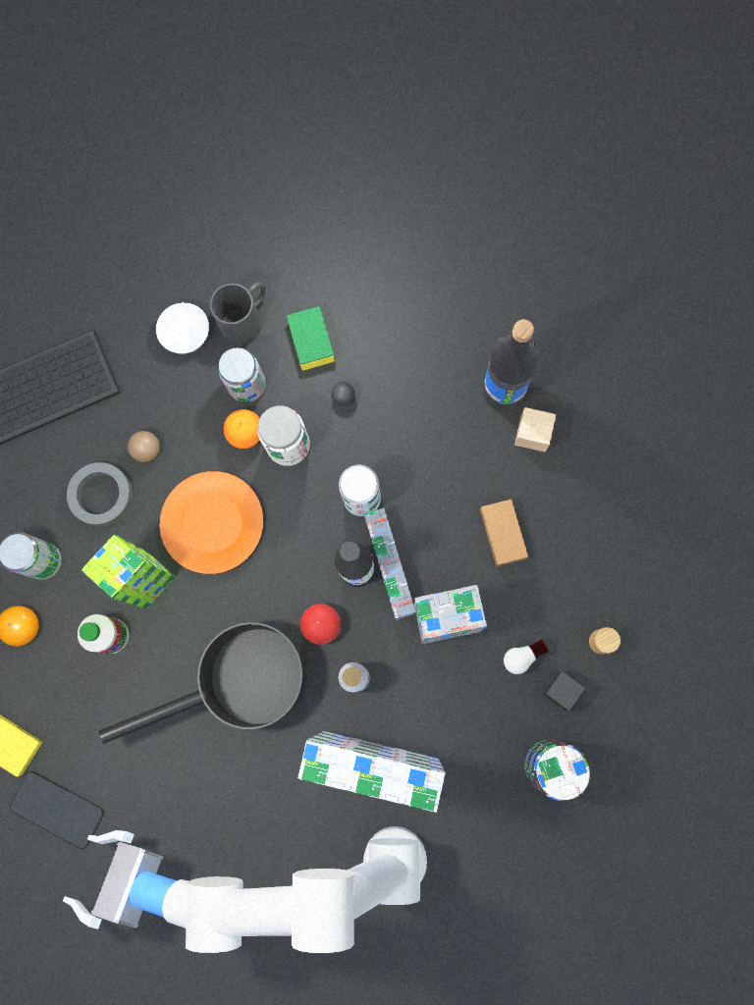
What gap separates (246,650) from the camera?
165.3cm

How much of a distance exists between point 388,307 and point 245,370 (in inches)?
12.06

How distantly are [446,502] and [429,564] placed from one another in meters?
0.115

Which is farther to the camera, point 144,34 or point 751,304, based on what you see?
point 144,34

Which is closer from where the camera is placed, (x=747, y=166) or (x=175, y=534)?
(x=175, y=534)

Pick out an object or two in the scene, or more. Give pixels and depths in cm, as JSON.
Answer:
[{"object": "can", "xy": [359, 490], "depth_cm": 158.0}]

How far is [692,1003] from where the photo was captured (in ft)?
5.015

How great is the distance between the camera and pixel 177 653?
166.0 centimetres

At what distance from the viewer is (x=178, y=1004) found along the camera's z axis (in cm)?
155.2

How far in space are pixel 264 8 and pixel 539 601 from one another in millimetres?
1270

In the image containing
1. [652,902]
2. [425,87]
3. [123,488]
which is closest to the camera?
[652,902]

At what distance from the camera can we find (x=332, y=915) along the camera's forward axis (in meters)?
1.183

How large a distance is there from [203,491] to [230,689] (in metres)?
0.349

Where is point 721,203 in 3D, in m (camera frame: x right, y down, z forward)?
(0.638, -0.555, 1.787)

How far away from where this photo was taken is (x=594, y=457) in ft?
5.586

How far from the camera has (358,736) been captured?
1623mm

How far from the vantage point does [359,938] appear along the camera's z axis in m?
1.562

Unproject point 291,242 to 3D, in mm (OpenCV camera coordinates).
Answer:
(-160, -485, 1799)
